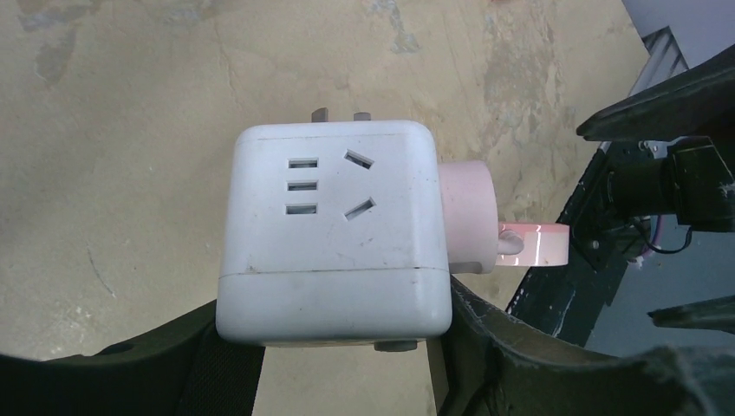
Question: How far into the scene is the surface at x=153, y=26, counting from the camera?
Answer: Approx. 23.1 cm

Question: What's the camera depth reading for the surface at x=58, y=292?
Answer: Approx. 20.1 cm

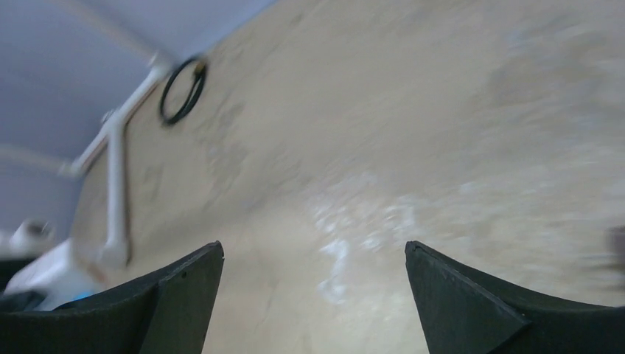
Question: How far into the scene is the surface at x=557, y=38, counting from the camera?
Answer: Approx. 25.6 cm

Question: What's the camera depth reading for the surface at x=606, y=166?
Answer: Approx. 21.5 cm

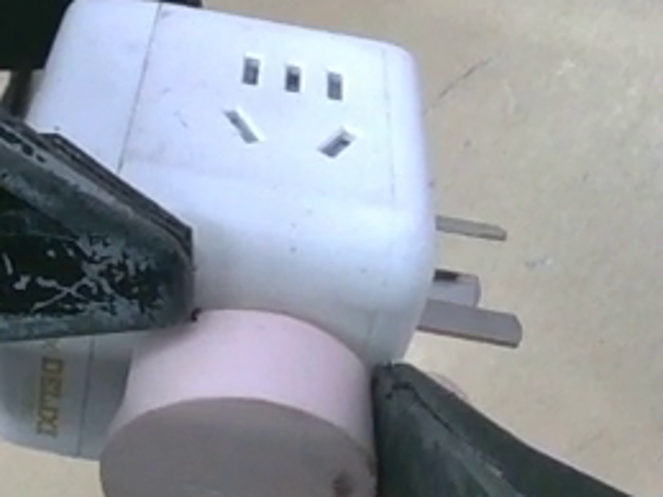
Question: How far into the scene is the surface at x=241, y=121, counting from the camera?
Answer: Approx. 15.3 cm

Question: What's the camera depth reading for the surface at x=487, y=126?
Answer: Approx. 30.6 cm

